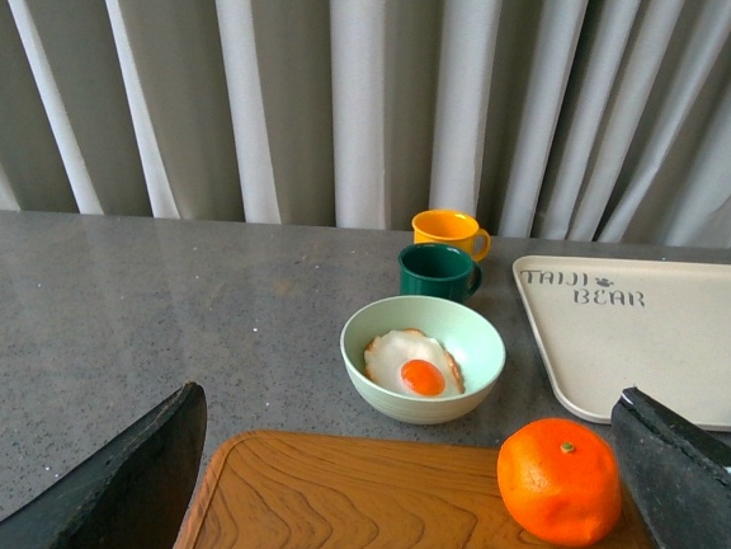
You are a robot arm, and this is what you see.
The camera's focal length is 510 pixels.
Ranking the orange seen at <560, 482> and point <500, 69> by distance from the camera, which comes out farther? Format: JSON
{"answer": "point <500, 69>"}
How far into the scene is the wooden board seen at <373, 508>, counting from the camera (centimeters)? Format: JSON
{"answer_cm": 32.0}
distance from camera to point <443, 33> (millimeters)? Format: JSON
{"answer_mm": 577}
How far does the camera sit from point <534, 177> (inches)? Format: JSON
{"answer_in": 25.7}
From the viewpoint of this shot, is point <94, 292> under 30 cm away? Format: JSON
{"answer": false}
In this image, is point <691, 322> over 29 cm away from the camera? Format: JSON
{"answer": true}
